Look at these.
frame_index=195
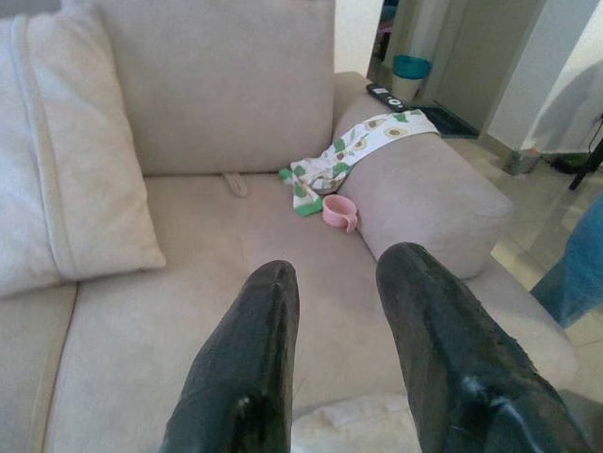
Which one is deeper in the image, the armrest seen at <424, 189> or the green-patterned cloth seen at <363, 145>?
The green-patterned cloth.
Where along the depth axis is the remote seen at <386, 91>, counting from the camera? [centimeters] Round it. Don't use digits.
Ninety-nine centimetres.
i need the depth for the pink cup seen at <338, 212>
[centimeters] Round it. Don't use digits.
Eighty-three centimetres.
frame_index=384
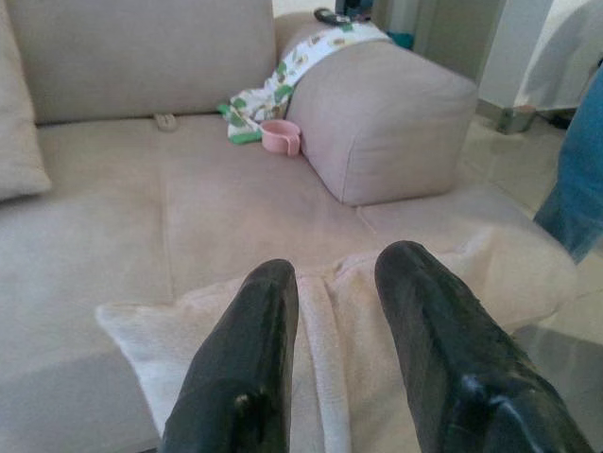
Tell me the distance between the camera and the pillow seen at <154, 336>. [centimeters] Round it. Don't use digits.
Twenty-two centimetres.
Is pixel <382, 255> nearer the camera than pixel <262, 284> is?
No.
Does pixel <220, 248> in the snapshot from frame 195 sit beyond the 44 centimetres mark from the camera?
Yes.
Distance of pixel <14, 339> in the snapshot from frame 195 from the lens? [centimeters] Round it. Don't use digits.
Fifty-three centimetres.
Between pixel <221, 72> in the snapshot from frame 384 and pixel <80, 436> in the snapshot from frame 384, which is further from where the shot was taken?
Pixel <221, 72> in the snapshot from frame 384.
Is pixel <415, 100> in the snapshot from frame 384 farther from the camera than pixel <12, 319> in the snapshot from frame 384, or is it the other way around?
Pixel <415, 100> in the snapshot from frame 384.
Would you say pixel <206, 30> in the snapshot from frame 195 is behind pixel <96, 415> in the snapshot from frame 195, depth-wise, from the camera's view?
Yes.
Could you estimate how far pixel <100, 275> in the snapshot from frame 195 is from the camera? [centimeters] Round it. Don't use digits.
Sixty-one centimetres.
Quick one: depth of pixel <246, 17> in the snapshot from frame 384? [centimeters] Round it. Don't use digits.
Eighty-three centimetres.
